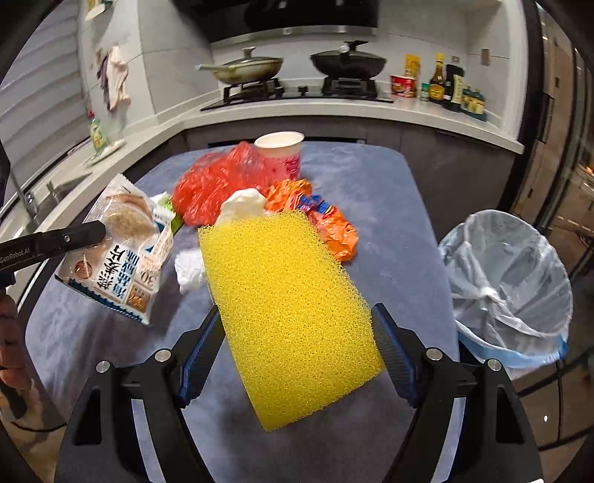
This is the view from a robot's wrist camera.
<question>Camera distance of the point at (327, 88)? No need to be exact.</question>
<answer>754 mm</answer>
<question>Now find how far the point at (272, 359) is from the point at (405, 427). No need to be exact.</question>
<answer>128 mm</answer>
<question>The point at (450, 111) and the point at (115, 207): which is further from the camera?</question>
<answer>the point at (450, 111)</answer>
